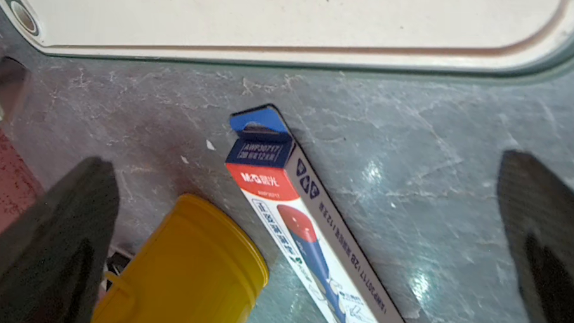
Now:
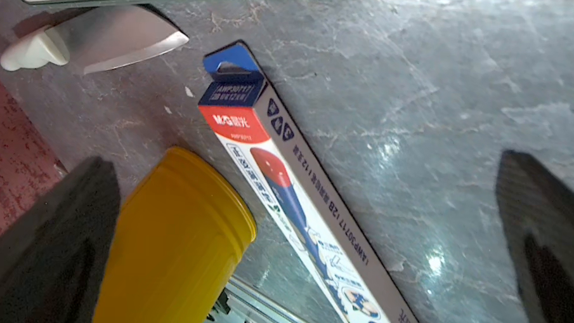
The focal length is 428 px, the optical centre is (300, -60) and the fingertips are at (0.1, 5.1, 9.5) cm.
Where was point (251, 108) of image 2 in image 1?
[282, 169]
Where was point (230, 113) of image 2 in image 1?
[259, 172]
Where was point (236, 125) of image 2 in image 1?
[265, 184]
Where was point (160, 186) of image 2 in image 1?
[173, 234]
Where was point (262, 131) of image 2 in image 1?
[292, 190]
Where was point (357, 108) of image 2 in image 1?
[383, 171]
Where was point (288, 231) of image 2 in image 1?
[308, 281]
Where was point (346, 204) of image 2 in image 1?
[366, 255]
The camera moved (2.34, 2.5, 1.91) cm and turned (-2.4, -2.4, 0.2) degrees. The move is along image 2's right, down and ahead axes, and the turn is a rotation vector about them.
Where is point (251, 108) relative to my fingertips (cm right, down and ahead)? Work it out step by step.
Match in image 1: (282, 169)
Lens distortion: small
Corrected for the turn = (282, 169) rotated by (2.4, 2.4, -0.2) degrees = (301, 146)
Disparity in x = 301 − 251 = 50 px
Pixels from centre = 301 − 300 = 1 px
Depth = (focal length × move right − pixels from centre × move ahead) / disparity = (428 × 2.34 − 1 × 1.91) / 50 = (1001.52 − 1.91) / 50 = 999.61 / 50 = 20.0 cm
Right of the camera ≈ -2.3 cm
Down from the camera ≈ 7.3 cm
Offset = (right, down, depth) − fingertips = (-2.3, 7.3, 20.0) − (0.1, 5.1, 9.5) = (-2.4, 2.2, 10.5) cm
If I closed now, would that point be between the fingertips? no
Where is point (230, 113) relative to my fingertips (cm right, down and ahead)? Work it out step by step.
Match in image 1: (259, 172)
Lens distortion: small
Corrected for the turn = (259, 172) rotated by (2.4, 2.4, -0.2) degrees = (278, 149)
Disparity in x = 278 − 230 = 48 px
Pixels from centre = 278 − 300 = -22 px
Depth = (focal length × move right − pixels from centre × move ahead) / disparity = (428 × 2.34 − (-22) × 1.91) / 48 = (1001.52 − (-42.02)) / 48 = 1043.54 / 48 = 21.7 cm
Right of the camera ≈ -3.6 cm
Down from the camera ≈ 8.2 cm
Offset = (right, down, depth) − fingertips = (-3.6, 8.2, 21.7) − (0.1, 5.1, 9.5) = (-3.7, 3.1, 12.2) cm
If I closed now, would that point be between the fingertips? no
